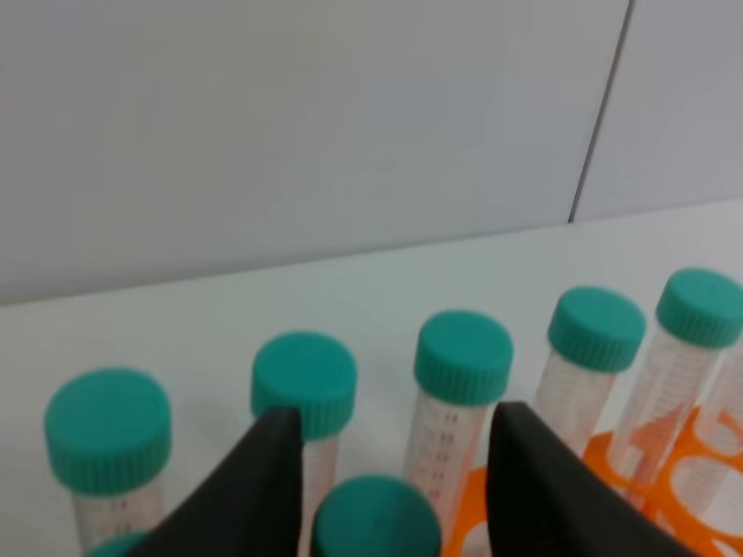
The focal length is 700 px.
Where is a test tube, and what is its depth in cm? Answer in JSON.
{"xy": [376, 516], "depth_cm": 9.0}
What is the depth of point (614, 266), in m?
0.380
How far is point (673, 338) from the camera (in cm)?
17.7
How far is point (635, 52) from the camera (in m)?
0.384
